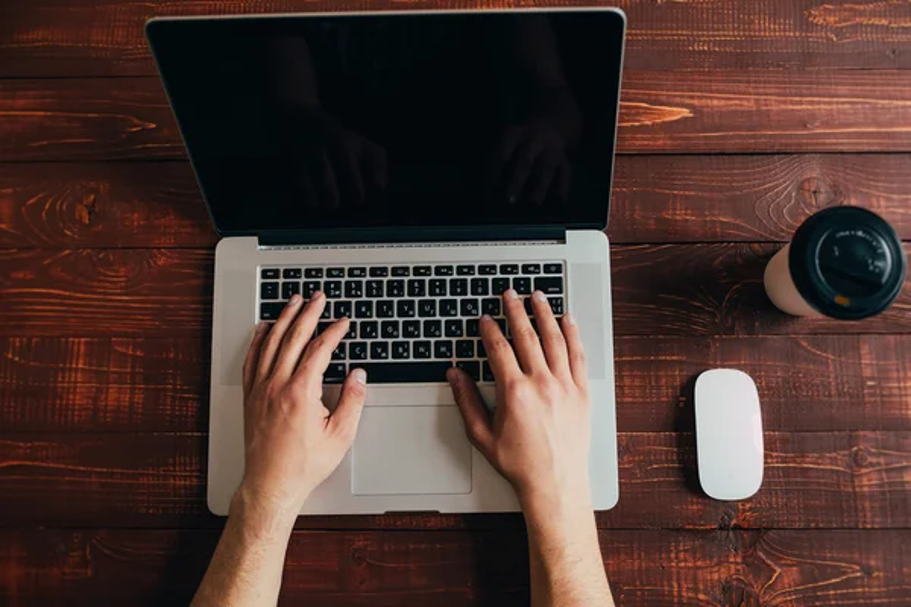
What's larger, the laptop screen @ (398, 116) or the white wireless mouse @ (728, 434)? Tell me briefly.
In real life, the laptop screen.
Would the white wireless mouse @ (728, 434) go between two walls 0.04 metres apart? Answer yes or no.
no
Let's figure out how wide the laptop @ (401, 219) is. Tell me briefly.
The laptop @ (401, 219): about 0.334 metres.
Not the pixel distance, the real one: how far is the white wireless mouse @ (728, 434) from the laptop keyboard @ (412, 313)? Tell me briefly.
About 0.297 metres, straight-line.
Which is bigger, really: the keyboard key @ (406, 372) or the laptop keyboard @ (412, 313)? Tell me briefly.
the laptop keyboard
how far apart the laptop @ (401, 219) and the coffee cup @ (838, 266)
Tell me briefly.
Best guess: 0.366 metres.
